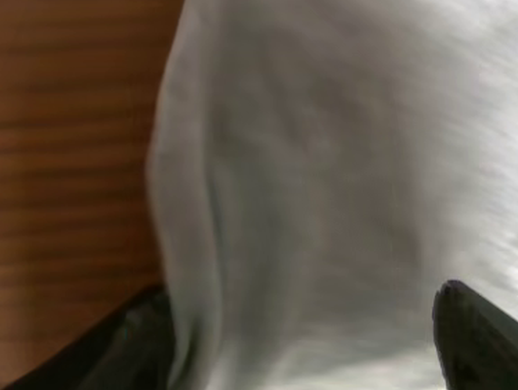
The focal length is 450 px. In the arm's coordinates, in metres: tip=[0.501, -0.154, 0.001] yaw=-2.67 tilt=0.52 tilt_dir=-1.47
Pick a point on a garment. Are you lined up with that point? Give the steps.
Garment: pixel (454, 90)
Going straight down, the gripper lands at: (295, 298)
Gap right in the image ≈ 0.038 m
Gap up in the image ≈ 0.048 m
Image right, in the arm's axes = (cos(yaw), sin(yaw)) = (cos(-2.67), sin(-2.67)) = (-0.891, -0.454)
Image up, in the arm's axes = (-sin(yaw), cos(yaw)) = (0.454, -0.891)
Move = gap right × image right + gap up × image up = 0.038 × (-0.891, -0.454) + 0.048 × (0.454, -0.891) = (-0.012, -0.060) m
Goal = tip + move = (0.501, -0.154) + (-0.012, -0.060) = (0.489, -0.214) m
Length of the move = √((-0.012)² + (-0.060)²) = 0.061 m
Lined up (within 0.02 m)? 0.061 ≥ 0.02, so no
